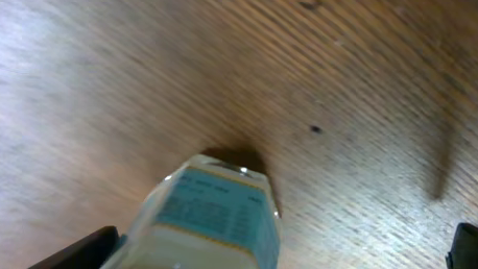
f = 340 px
What's the lateral misalignment of the container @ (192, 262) relative to the jaws in cm? Return JSON. Count right as positive. Answer: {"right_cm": -2.0}
